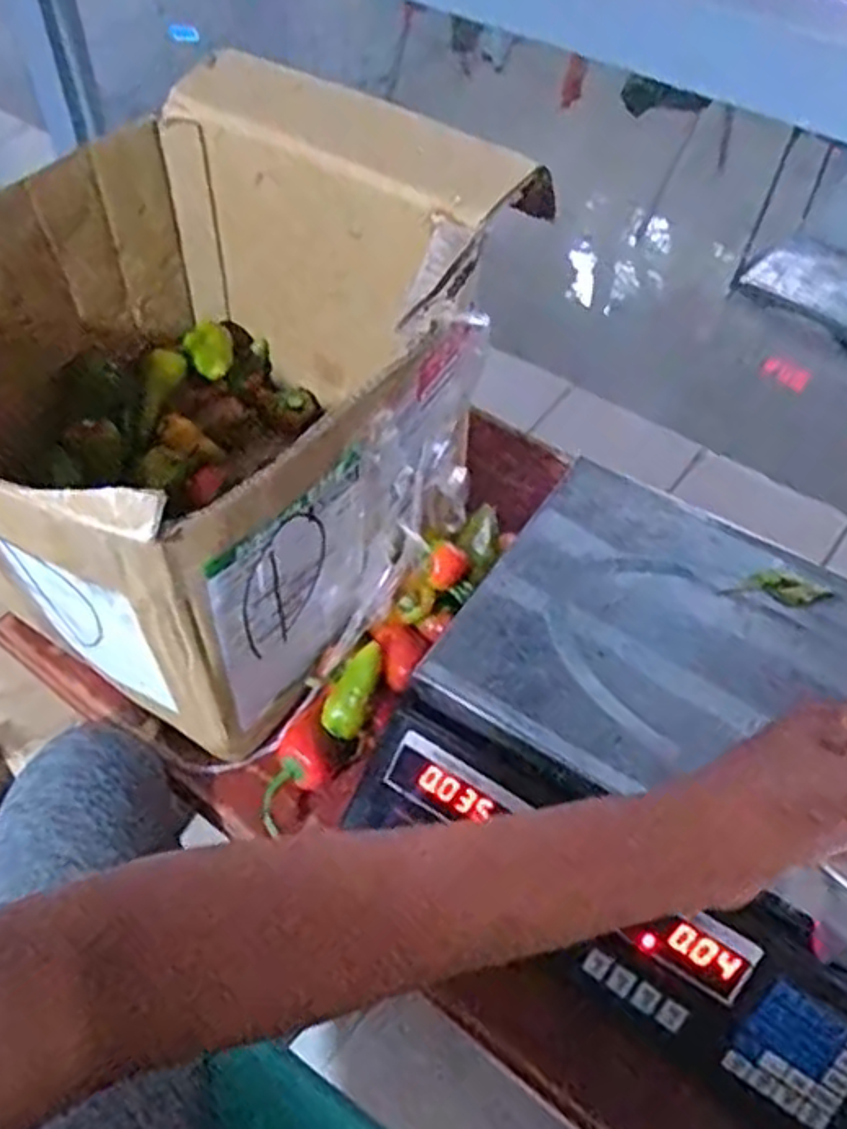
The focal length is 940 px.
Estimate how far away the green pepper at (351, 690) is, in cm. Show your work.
Opposite edges: (372, 640), (334, 738)
Physical span ~ 7.5 cm
Apparent span = sqrt((372 - 334)**2 + (738 - 640)**2) = 105 px
Distance = focal length * physical span / apparent span = 940 * 7.5 / 105 = 67.1 cm
